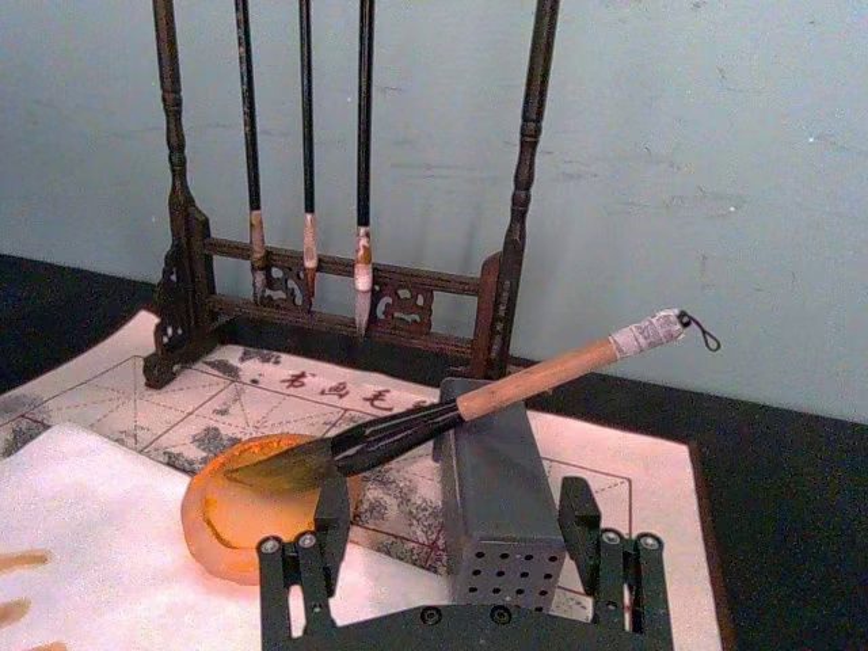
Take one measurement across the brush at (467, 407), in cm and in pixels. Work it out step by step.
Physical size ~ 23.0 cm
Opposite edges: (255, 486), (685, 327)
Size in pixels = sqrt((685 - 255)**2 + (486 - 327)**2) = 458 px
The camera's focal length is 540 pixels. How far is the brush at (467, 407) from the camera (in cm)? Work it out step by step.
Distance from the camera = focal length * physical size / size in pixels = 540 * 23.0 / 458 = 27.1 cm
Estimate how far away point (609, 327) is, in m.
0.463
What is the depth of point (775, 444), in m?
0.392
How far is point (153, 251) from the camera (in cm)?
59.7
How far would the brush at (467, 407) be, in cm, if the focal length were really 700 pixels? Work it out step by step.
Distance from the camera = focal length * physical size / size in pixels = 700 * 23.0 / 458 = 35.2 cm
